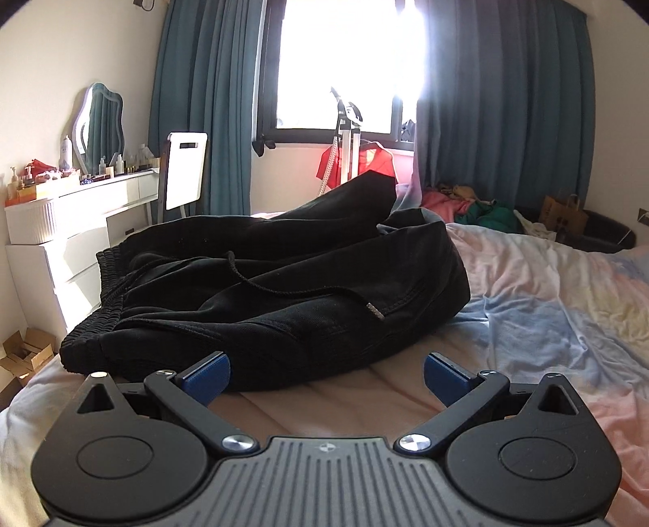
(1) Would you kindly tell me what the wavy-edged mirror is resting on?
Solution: The mirror is on the white dressing table.
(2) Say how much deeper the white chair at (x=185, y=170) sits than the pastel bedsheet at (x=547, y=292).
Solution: 0.73 m
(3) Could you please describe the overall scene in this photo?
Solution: This is a bedroom with a bright window framed by blue-grey curtains, and a bed with pastel bedding in the foreground. A black garment with a drawstring lies on the bed, and a white dressing table with a mirror stands to the left. A dark gripper with blue-padded fingers is visible along the bottom edge.
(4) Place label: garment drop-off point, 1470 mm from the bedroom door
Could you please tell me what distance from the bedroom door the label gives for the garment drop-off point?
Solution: 1470 mm
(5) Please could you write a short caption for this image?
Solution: A gripper faces a crumpled black garment on a bed in a sunlit bedroom.
